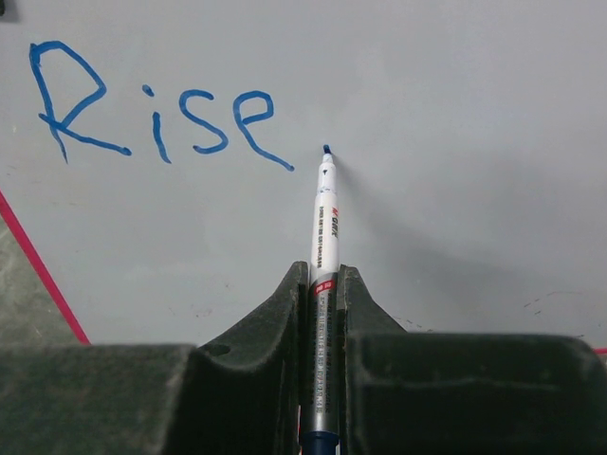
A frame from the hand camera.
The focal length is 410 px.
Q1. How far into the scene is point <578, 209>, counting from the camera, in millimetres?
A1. About 213 mm.

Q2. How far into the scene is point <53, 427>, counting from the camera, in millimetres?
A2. About 32 mm.

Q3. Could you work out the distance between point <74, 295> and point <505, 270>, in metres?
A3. About 0.259 m.

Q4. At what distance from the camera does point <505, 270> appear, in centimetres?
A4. About 24.3 cm.

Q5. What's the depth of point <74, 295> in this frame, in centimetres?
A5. About 25.6 cm.

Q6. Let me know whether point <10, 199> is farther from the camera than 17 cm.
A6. Yes.

